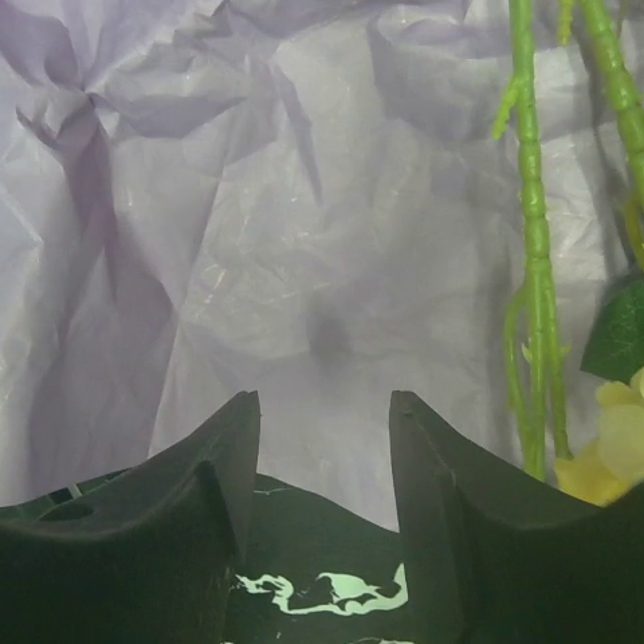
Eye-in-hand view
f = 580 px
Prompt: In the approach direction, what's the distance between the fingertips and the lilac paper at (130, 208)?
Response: 2.4 in

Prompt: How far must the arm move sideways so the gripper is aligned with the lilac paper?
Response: 2.1 in to the left

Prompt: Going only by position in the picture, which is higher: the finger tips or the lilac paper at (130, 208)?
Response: the lilac paper at (130, 208)

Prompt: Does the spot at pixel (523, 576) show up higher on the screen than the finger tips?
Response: no

